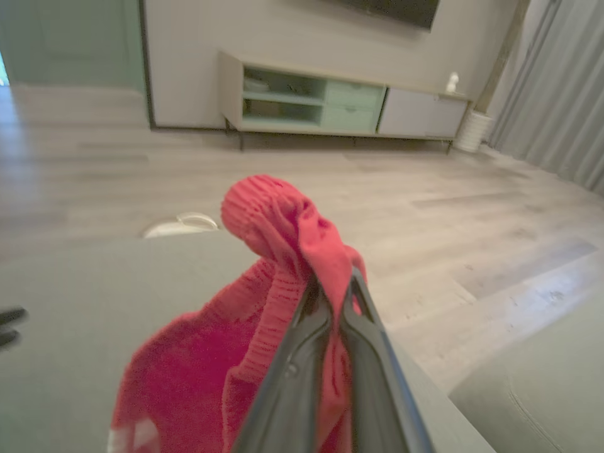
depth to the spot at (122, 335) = 1.2 feet.
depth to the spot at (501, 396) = 1.3 feet.
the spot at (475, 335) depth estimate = 3.0 feet.
